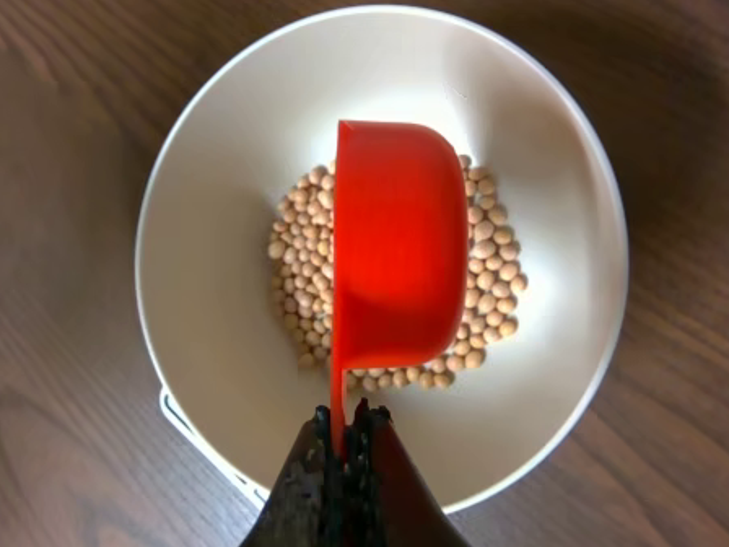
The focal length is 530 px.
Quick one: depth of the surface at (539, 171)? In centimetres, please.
19.1
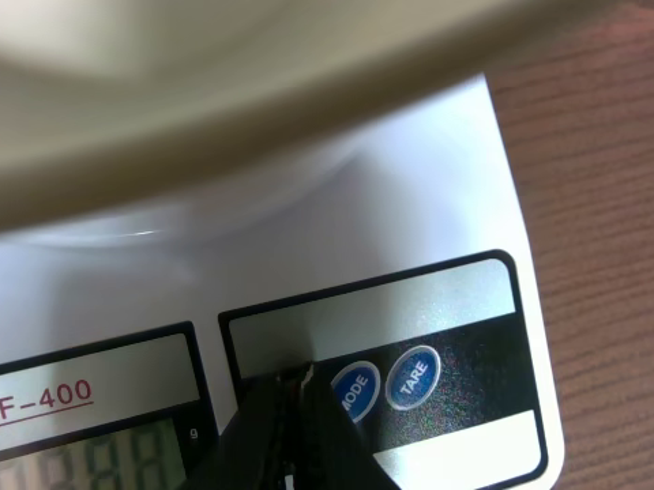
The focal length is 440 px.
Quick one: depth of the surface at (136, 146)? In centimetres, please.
9.3
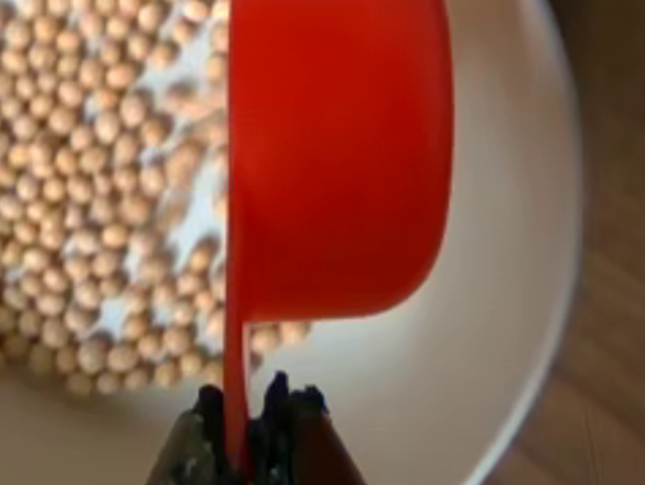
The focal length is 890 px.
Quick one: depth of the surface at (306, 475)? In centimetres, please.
7.5
